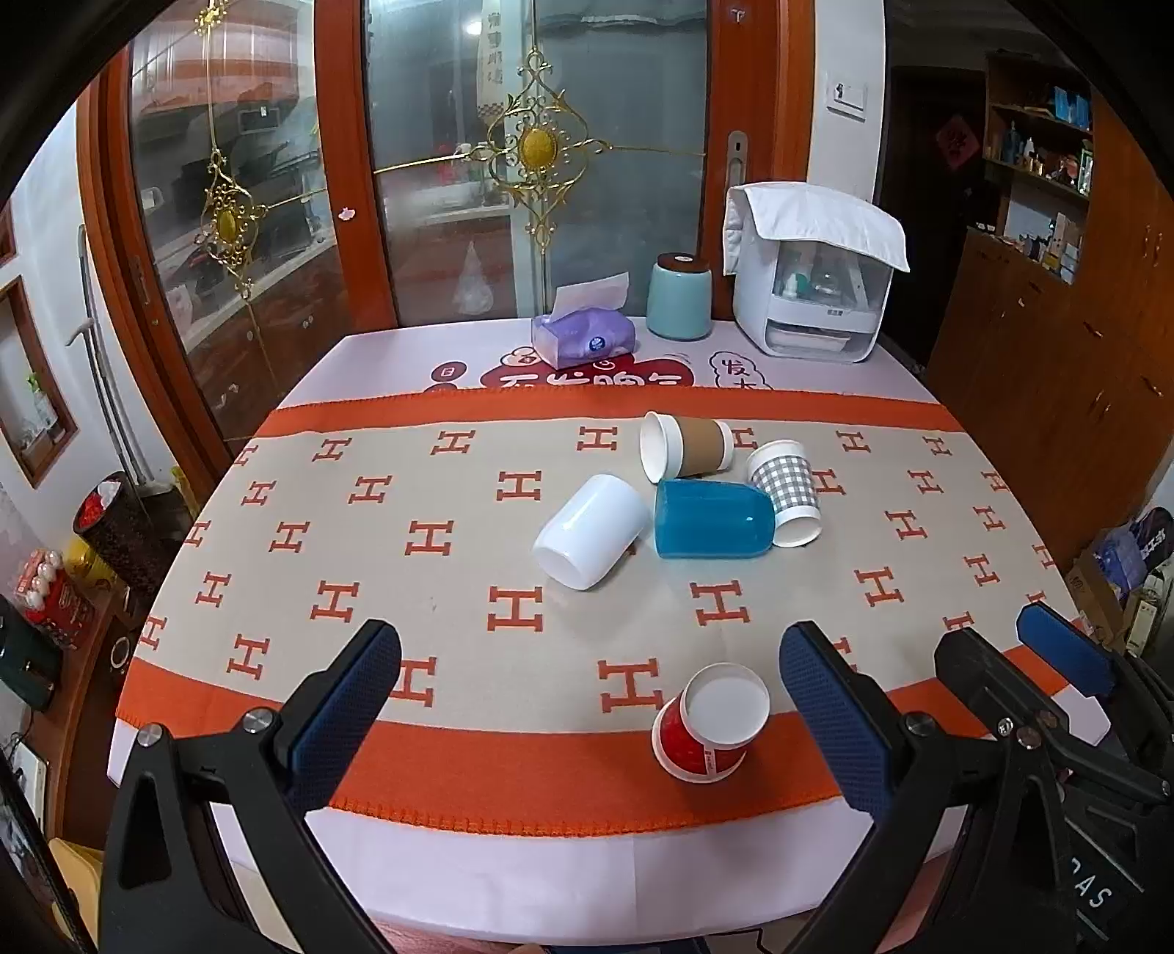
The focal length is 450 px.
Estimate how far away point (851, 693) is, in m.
0.074
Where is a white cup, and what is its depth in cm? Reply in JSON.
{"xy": [588, 534], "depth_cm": 36.0}
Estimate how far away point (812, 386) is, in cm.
63.0
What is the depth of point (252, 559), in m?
0.393
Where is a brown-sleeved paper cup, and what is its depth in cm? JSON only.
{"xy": [674, 445], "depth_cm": 43.1}
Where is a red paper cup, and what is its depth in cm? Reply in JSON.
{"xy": [703, 733], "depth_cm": 22.3}
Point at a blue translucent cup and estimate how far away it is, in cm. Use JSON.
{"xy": [703, 518], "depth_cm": 37.1}
